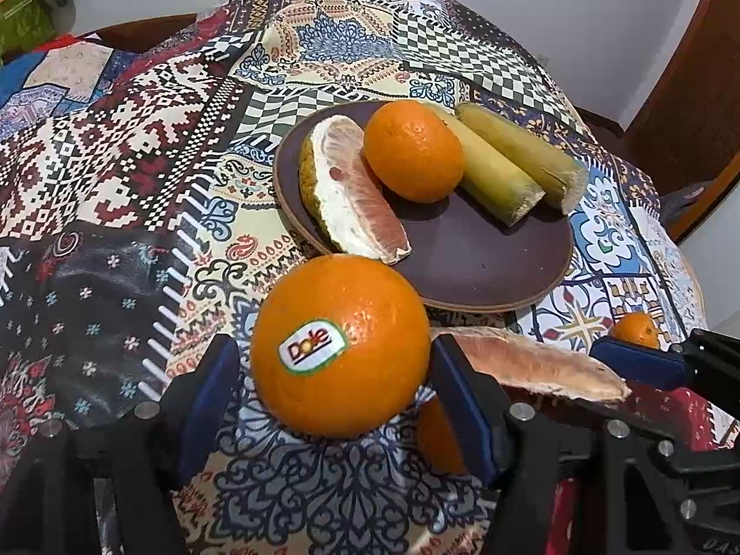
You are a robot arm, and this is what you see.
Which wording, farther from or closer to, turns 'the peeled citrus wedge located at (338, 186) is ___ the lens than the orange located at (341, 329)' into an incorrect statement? Closer to.
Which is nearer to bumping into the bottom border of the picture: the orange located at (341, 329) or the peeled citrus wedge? The orange.
